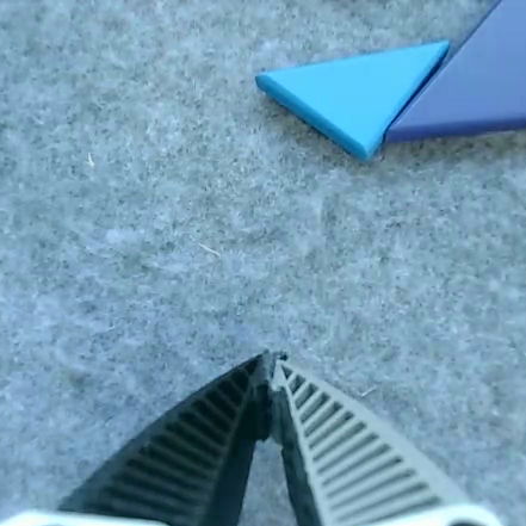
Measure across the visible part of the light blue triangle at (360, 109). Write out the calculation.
True size: about 2.4 cm
Edges: (351, 57), (369, 157)
Size in pixels = sqrt((369 - 351)^2 + (157 - 57)^2) = 102 px
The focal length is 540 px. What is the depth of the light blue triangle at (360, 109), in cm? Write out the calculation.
Depth = focal length * true size / size in pixels = 540 * 2.4 / 102 = 12.7 cm
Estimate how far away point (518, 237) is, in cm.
12.8
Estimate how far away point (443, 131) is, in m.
0.13
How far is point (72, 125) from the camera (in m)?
0.14
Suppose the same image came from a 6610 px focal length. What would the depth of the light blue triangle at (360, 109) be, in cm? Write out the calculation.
Depth = focal length * true size / size in pixels = 6610 * 2.4 / 102 = 155.5 cm
